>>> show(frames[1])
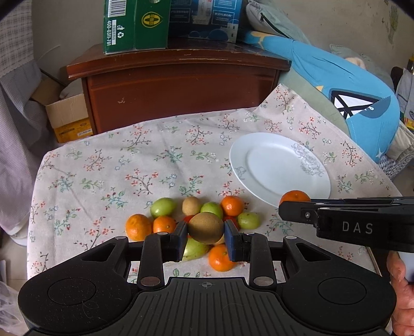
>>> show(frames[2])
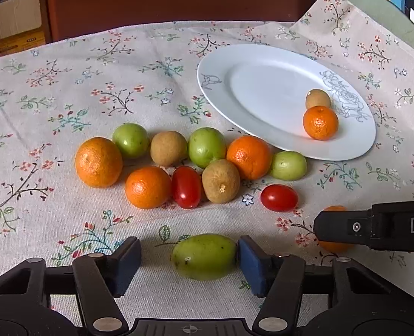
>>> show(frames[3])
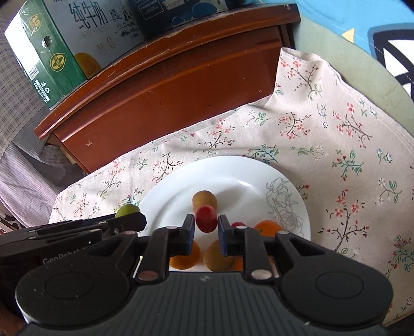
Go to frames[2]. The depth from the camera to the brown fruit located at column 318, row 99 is 10 in.
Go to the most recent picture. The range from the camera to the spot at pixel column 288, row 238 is 3 in.
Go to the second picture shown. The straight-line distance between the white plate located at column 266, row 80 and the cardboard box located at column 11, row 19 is 17 in.
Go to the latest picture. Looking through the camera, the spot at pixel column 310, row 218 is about 7 in away.
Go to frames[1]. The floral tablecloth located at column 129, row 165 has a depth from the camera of 12 in.
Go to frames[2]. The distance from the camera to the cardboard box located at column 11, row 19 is 14 in.
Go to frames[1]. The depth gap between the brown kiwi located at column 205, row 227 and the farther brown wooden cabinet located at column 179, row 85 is 9 in.
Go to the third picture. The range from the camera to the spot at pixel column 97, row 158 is 14 in.
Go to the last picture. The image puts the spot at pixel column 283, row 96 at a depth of 11 in.
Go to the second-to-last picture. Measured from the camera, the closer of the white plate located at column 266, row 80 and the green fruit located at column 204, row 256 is the green fruit.
